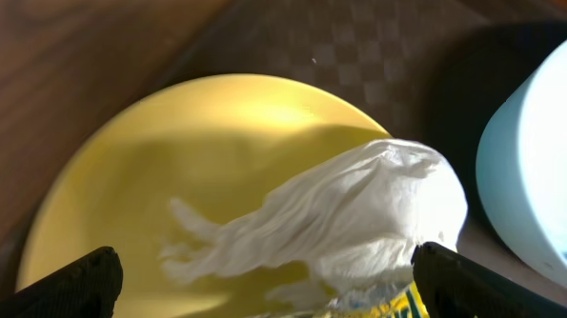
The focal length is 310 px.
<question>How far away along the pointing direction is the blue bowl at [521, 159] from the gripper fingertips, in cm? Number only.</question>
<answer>2.3</answer>
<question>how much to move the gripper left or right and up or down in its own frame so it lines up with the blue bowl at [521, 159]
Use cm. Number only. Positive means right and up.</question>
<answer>(9.0, 2.3)</answer>
